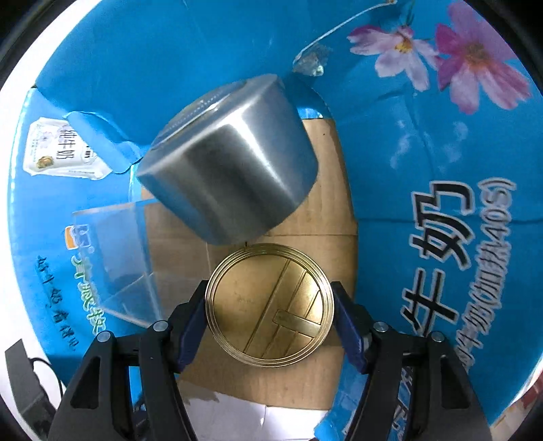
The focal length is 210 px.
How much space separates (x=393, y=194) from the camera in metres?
0.09

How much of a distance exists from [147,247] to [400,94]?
208mm

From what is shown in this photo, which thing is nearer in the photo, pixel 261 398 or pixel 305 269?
pixel 305 269

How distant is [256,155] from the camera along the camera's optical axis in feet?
0.21

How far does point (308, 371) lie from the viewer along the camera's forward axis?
14.5 cm

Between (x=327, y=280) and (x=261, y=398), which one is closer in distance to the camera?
(x=327, y=280)

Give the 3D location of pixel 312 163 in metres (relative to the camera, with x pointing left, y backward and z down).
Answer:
(-0.020, -0.085, -0.029)

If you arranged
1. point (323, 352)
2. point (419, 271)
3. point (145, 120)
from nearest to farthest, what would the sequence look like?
point (419, 271), point (145, 120), point (323, 352)

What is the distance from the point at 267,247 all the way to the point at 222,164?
53 millimetres

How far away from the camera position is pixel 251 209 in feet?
0.24

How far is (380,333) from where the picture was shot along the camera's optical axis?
0.227ft

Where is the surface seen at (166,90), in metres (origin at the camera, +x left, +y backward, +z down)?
(0.060, -0.094, -0.085)

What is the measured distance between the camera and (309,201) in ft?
0.42

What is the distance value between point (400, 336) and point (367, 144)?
9.7 centimetres

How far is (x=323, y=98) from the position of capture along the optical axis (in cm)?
10.4

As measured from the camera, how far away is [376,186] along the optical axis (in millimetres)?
102

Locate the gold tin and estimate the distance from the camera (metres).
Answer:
[269, 305], 0.100 metres

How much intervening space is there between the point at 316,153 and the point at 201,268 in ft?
0.39
